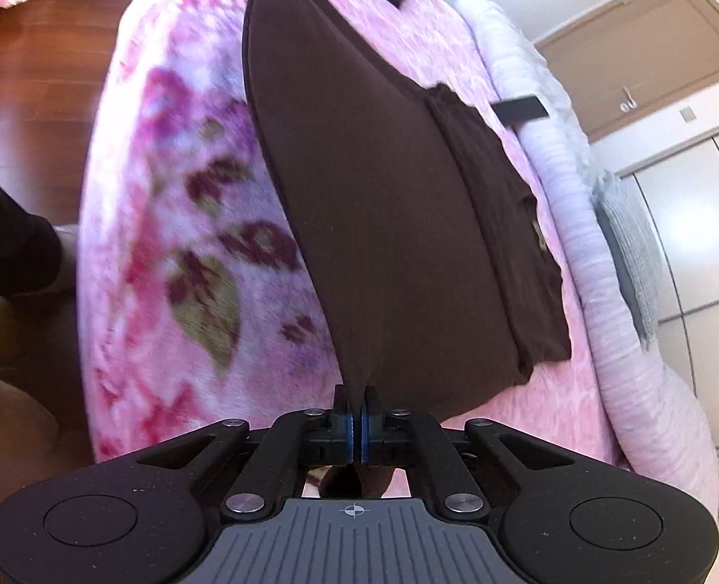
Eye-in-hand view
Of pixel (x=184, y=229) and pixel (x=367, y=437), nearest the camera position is pixel (x=367, y=437).
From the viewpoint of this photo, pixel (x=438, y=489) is 2.4 in away.
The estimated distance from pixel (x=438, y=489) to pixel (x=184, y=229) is 5.4 in.
